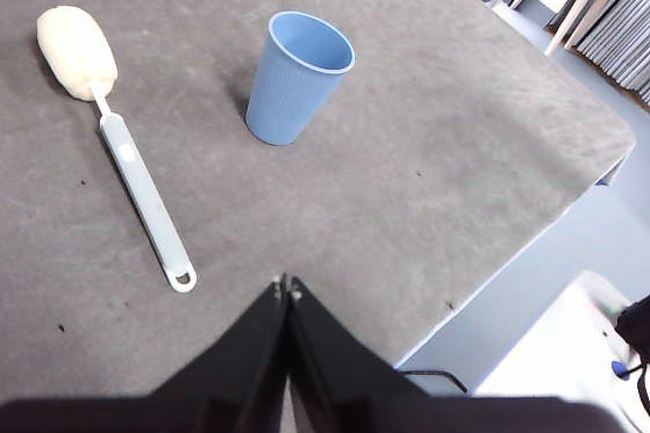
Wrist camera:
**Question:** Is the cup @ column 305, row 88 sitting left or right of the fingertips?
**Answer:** right

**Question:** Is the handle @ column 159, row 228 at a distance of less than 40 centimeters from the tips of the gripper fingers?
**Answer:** yep

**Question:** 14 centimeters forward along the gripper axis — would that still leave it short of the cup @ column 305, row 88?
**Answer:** yep

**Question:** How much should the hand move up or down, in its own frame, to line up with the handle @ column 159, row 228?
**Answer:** 9.3 centimeters down

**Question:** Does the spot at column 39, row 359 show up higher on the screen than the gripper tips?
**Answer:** nope

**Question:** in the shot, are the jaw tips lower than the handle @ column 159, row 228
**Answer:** yep

